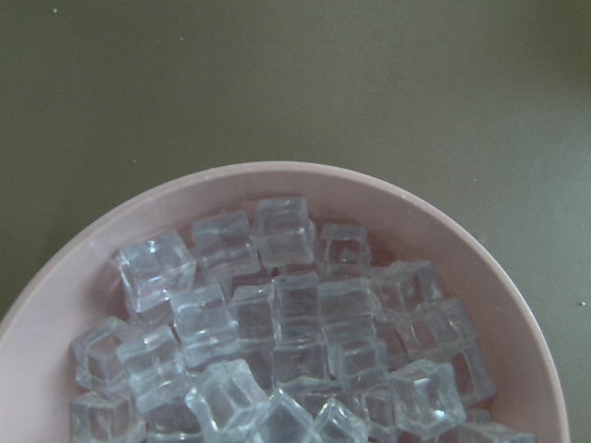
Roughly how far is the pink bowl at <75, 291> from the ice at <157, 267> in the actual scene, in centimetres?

About 2.9 cm.

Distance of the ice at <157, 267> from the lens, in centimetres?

Roughly 16.5 cm from the viewpoint.

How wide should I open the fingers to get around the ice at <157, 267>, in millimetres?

27 mm

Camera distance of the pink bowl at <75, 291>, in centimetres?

The camera is 15.3 cm from the pink bowl at <75, 291>.

